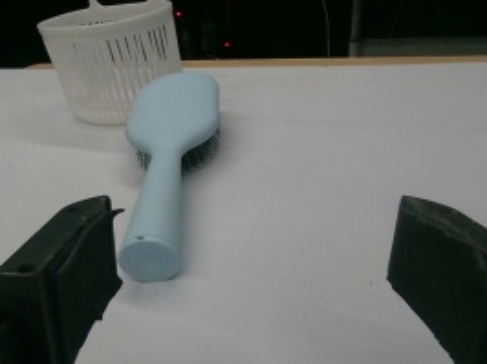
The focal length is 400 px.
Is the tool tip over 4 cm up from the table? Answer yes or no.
yes
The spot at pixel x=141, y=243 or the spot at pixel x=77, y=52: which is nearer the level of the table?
It's the spot at pixel x=141, y=243.
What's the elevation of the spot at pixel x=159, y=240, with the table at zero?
Its height is 3 cm.
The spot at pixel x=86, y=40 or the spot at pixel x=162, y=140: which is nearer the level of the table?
It's the spot at pixel x=162, y=140.
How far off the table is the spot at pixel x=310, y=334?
It's 0 cm up.
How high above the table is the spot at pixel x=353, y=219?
It's 0 cm up.
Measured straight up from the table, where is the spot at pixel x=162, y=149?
Its height is 3 cm.
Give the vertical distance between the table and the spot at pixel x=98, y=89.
It's 4 cm up.
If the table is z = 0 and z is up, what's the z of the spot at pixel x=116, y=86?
It's 4 cm up.
